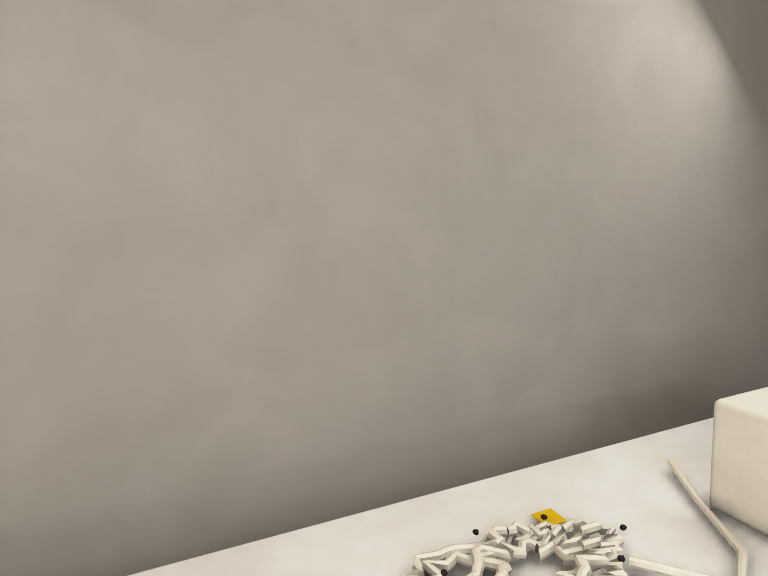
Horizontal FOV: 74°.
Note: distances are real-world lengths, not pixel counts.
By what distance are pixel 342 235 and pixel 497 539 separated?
0.784 m

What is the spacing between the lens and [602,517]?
3.783ft

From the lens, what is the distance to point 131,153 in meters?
1.128

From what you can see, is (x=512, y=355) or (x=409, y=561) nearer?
(x=409, y=561)

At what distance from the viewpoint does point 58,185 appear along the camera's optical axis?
108.3 cm

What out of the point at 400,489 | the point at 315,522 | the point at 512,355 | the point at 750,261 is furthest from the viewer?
the point at 750,261

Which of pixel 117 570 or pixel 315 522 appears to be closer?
pixel 117 570

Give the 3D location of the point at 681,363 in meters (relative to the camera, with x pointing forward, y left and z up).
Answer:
(1.885, -1.093, -0.277)

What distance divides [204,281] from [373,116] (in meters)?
0.596

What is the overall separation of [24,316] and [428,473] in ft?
3.626

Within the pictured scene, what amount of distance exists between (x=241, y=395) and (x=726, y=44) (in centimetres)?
197.6

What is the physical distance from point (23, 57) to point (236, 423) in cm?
91.4

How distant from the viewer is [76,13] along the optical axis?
1061mm

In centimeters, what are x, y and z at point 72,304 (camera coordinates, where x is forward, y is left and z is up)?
(111.7, 67.8, -3.6)

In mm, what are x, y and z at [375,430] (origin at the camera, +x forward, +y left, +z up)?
(1435, 24, -398)

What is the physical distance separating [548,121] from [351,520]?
4.047 ft

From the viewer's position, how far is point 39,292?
109.1 cm

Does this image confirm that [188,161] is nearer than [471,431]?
Yes

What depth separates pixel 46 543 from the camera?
1151 millimetres

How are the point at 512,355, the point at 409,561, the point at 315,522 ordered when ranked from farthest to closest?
the point at 512,355, the point at 315,522, the point at 409,561

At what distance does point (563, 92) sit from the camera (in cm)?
154.8

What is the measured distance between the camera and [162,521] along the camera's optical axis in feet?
4.074

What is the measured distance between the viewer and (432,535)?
1113 millimetres
